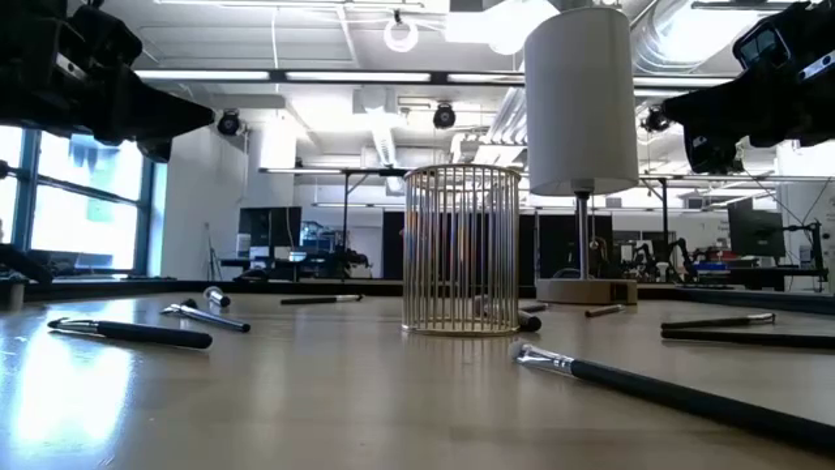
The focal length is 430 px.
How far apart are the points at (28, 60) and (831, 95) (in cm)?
56.1
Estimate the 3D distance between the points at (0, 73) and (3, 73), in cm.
0.2
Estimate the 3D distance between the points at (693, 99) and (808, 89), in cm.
7.7
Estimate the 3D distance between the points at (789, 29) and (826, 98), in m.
0.102
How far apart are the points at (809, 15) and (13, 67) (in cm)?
66.3
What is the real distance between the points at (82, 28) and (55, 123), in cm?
8.6
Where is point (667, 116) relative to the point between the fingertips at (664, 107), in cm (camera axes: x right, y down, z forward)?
0.3, 0.8, 0.1
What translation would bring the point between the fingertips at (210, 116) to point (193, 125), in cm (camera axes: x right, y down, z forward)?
-1.4, 0.9, -0.3
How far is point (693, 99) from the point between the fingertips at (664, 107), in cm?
2.2
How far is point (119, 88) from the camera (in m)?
0.360
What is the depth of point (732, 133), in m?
0.380
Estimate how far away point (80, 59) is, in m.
0.362
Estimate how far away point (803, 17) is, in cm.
34.8
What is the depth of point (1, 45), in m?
0.369
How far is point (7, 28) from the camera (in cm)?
36.4
